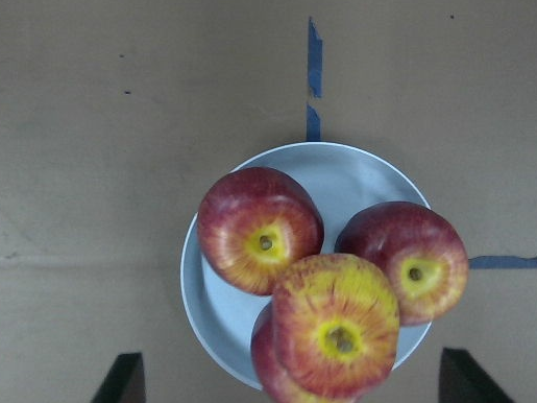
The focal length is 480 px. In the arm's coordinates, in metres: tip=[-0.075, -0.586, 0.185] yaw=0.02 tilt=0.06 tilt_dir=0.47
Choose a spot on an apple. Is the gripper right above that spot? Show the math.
Apple: pixel (412, 243)
Going straight down, the gripper lands at: (269, 293)
Gap right in the image ≈ 0.085 m
Gap up in the image ≈ 0.016 m
Image right, in the arm's axes = (cos(yaw), sin(yaw)) = (cos(0.02), sin(0.02)) = (1.000, 0.020)
Image up, in the arm's axes = (-sin(yaw), cos(yaw)) = (-0.020, 1.000)
Move = gap right · image right + gap up · image up = 0.085 · (1.000, 0.020) + 0.016 · (-0.020, 1.000) = (0.085, 0.018) m
New position = tip + move = (-0.075, -0.586) + (0.085, 0.018) = (0.010, -0.568) m
Length of the move = √(0.085² + 0.018²) = 0.087 m
Lined up (within 0.02 m)? 0.087 ≥ 0.02, so no
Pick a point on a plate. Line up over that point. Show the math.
Plate: pixel (345, 179)
Going straight down, the gripper lands at: (269, 293)
Gap right in the image ≈ 0.061 m
Gap up in the image ≈ 0.050 m
Image right, in the arm's axes = (cos(yaw), sin(yaw)) = (cos(0.02), sin(0.02)) = (1.000, 0.020)
Image up, in the arm's axes = (-sin(yaw), cos(yaw)) = (-0.020, 1.000)
Move = gap right · image right + gap up · image up = 0.061 · (1.000, 0.020) + 0.050 · (-0.020, 1.000) = (0.060, 0.051) m
New position = tip + move = (-0.075, -0.586) + (0.060, 0.051) = (-0.015, -0.535) m
Length of the move = √(0.060² + 0.051²) = 0.079 m
Lined up before moving (within 0.02 m)? 0.079 ≥ 0.02, so no
